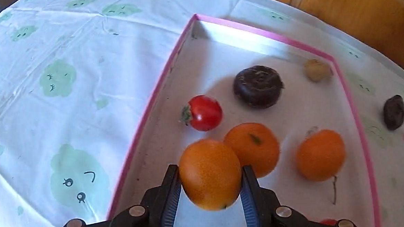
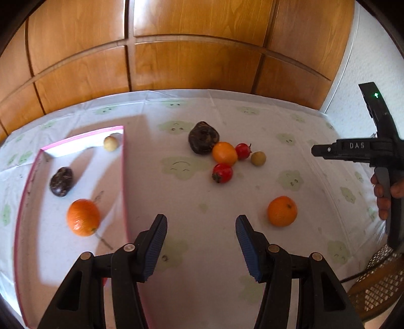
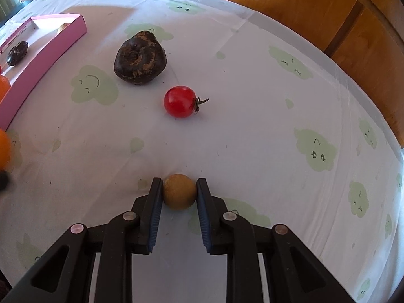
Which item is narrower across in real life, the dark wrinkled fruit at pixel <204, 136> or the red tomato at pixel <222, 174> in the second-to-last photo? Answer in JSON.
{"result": "red tomato"}
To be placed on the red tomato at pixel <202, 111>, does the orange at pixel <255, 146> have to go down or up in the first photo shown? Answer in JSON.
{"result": "up"}
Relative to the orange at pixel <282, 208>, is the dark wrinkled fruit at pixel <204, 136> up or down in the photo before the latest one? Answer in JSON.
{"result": "up"}
